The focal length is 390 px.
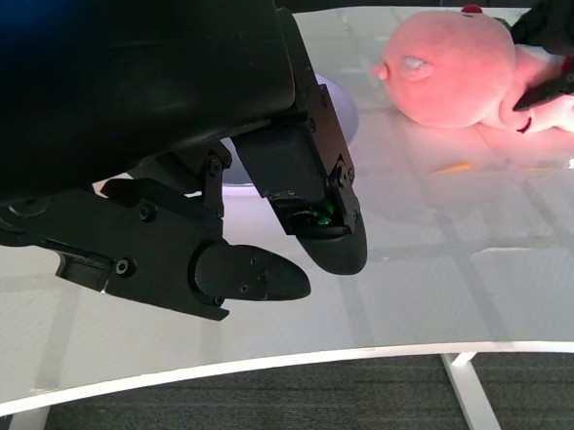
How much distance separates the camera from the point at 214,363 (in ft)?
0.72

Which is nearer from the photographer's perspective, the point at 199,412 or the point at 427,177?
the point at 427,177

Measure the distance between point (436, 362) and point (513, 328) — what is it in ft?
2.68

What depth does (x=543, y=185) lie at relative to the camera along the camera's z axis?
0.33 m

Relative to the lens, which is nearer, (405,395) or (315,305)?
(315,305)

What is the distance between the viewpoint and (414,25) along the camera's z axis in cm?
32.2

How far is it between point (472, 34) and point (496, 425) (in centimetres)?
88.9

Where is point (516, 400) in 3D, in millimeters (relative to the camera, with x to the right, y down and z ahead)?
(554, 448, 909)

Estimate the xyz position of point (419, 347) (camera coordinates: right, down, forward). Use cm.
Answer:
(8.1, 8.1, 23.3)

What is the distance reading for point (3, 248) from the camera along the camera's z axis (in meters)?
0.27

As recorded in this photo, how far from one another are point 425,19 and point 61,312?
1.138 feet

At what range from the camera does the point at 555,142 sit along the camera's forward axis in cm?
37.9

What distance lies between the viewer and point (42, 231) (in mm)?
81

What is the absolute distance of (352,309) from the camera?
0.25 m

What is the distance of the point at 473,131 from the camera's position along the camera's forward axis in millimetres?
386

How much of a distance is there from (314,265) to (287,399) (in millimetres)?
746

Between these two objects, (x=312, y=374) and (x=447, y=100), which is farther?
(x=312, y=374)

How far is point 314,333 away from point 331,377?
77.8 cm

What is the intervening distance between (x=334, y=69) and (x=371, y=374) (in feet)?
2.49

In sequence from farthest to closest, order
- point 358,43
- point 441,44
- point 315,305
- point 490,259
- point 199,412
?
point 199,412, point 358,43, point 441,44, point 490,259, point 315,305

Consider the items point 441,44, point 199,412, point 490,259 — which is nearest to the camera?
point 490,259

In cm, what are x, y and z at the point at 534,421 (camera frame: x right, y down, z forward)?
(57.8, 48.4, 88.0)

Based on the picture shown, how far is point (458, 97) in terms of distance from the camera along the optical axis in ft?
1.07
